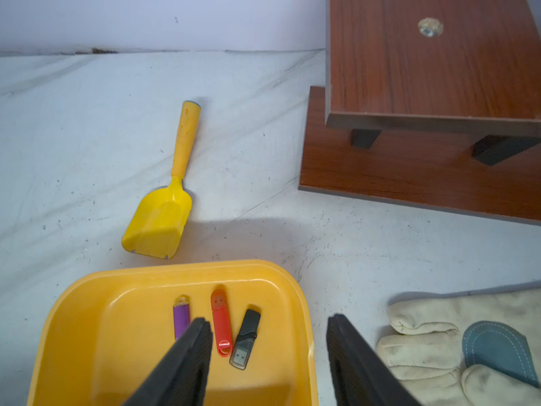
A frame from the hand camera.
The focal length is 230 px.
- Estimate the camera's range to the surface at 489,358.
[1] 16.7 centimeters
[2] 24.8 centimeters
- 2
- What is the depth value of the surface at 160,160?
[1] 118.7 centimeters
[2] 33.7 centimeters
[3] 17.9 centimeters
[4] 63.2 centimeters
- 2
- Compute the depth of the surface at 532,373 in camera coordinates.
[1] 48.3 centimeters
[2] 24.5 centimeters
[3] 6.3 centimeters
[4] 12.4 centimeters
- 2
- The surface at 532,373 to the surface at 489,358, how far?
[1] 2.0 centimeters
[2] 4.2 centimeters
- 2
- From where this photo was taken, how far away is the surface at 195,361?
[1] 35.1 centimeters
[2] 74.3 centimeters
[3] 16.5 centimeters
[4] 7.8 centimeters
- 4
